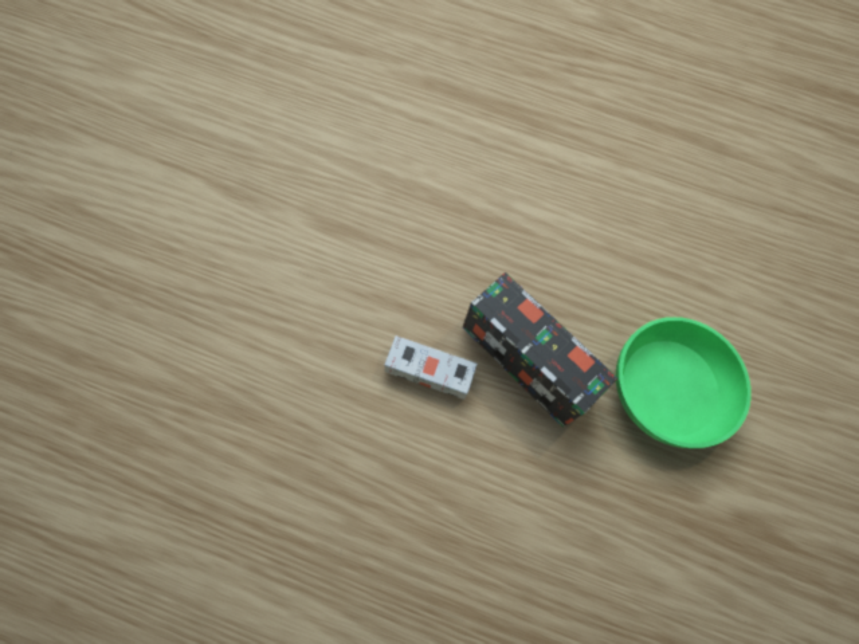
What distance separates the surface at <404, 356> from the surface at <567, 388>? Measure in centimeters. 15.1
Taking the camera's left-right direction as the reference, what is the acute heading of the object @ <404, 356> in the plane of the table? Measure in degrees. 19
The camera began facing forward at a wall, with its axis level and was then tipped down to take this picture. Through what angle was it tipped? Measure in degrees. 70
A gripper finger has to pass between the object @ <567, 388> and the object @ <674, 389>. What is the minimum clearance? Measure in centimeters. 1.4
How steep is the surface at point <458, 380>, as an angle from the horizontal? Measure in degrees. 0
